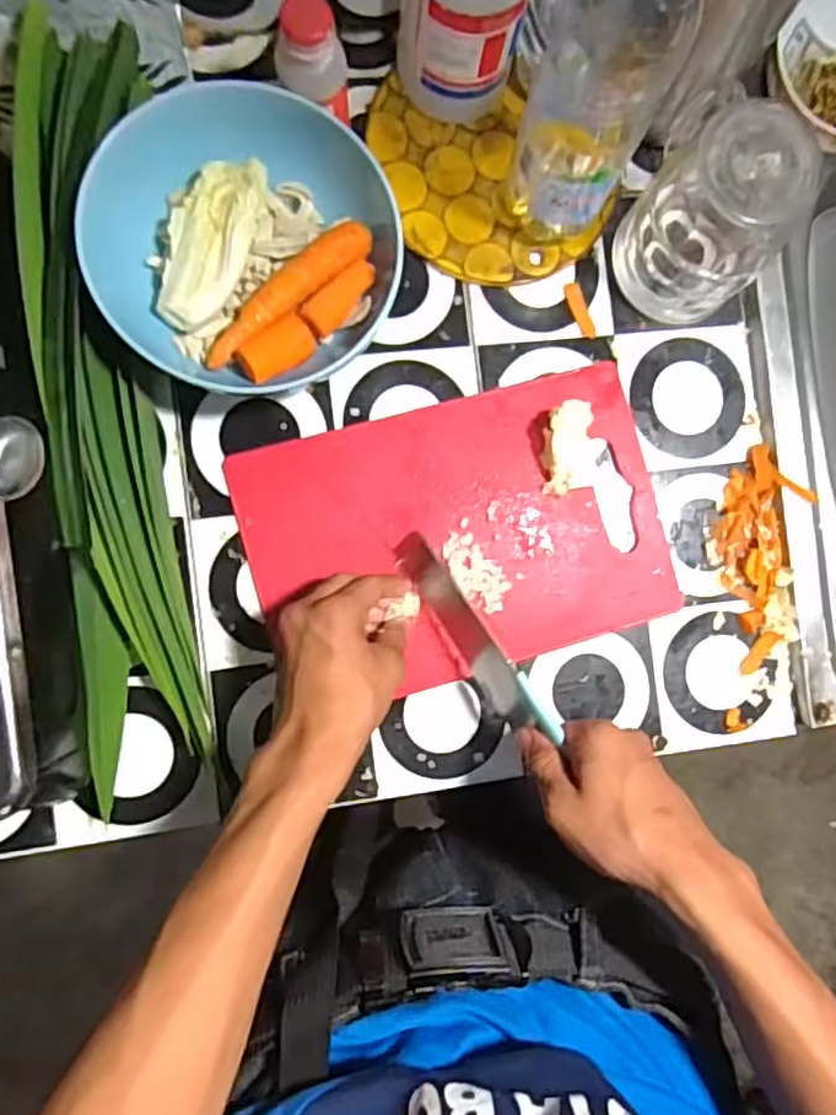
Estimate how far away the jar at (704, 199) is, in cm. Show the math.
Opposite edges: (799, 115), (633, 306)
Real size ≈ 15.7 cm
Size in the image = √((799 − 633)² + (306 − 115)²) = 253 px
Focal length ≈ 730 px
Depth = focal length × real size / size in the image = 730 × 15.7 / 253 = 45.3 cm
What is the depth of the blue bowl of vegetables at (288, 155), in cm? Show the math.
Opposite edges: (73, 241), (404, 241)
Real size ≈ 19.9 cm
Size in the image = 404 − 73 = 331 px
Depth = focal length × real size / size in the image = 730 × 19.9 / 331 = 43.9 cm
